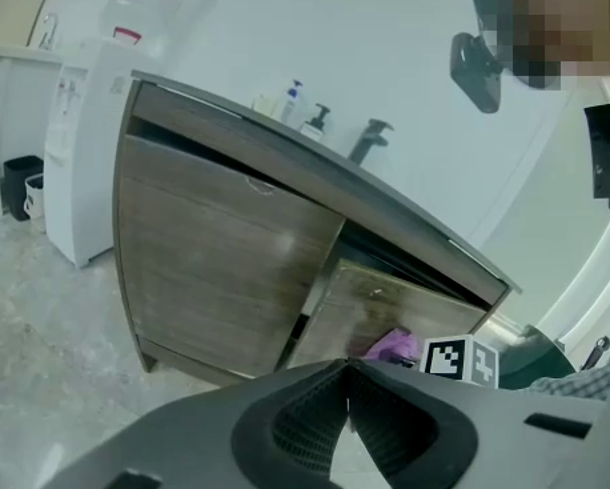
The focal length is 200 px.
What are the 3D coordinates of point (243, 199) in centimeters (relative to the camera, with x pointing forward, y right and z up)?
(28.1, -8.7, 6.4)

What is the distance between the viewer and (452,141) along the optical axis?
0.588 meters

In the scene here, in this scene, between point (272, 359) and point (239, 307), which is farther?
point (272, 359)

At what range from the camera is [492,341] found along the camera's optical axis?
942 mm

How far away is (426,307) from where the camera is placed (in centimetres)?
29.8

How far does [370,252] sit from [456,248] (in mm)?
144

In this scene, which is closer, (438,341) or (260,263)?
(438,341)

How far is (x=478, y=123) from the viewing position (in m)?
0.538

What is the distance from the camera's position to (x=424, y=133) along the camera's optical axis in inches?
23.55

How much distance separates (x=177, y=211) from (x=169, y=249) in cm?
7.4

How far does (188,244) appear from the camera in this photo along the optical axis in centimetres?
31.7

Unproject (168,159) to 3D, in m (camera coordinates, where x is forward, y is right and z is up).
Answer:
(0.264, -0.200, 0.124)

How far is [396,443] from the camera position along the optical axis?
0.056 metres

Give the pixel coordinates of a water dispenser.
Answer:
(81, 143)

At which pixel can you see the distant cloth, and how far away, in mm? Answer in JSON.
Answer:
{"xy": [394, 348], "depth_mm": 313}

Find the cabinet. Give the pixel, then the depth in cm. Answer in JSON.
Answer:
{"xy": [229, 276], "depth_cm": 33.5}

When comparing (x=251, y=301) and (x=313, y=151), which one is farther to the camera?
(x=251, y=301)

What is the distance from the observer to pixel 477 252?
261 mm

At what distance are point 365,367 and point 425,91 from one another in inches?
33.45

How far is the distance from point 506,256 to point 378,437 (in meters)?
1.431
